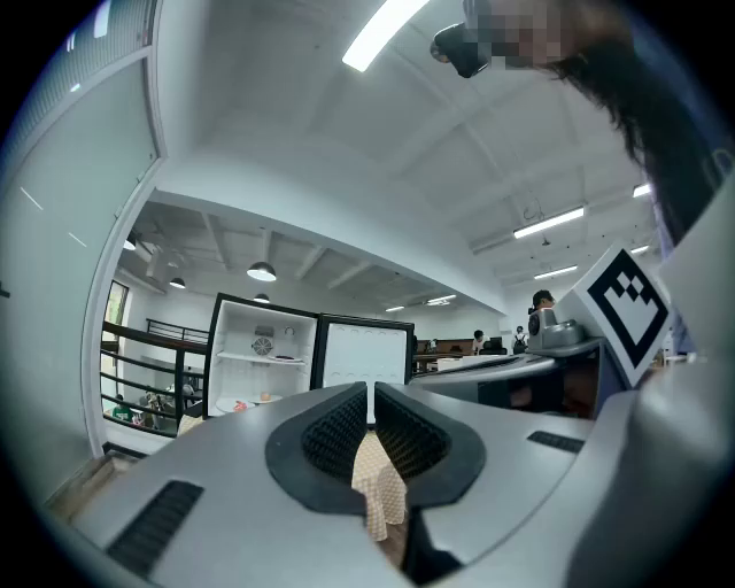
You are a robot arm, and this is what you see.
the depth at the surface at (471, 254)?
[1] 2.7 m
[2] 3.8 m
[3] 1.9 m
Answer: 2
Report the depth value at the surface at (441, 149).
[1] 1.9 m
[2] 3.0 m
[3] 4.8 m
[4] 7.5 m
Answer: 1
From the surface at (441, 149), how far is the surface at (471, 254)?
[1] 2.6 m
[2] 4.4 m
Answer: 1
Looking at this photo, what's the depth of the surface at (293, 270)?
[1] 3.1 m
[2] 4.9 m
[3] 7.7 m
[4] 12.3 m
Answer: 2
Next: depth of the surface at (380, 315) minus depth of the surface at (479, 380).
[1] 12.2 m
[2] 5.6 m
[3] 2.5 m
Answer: 2
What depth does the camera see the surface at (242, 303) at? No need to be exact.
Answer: 0.5 m
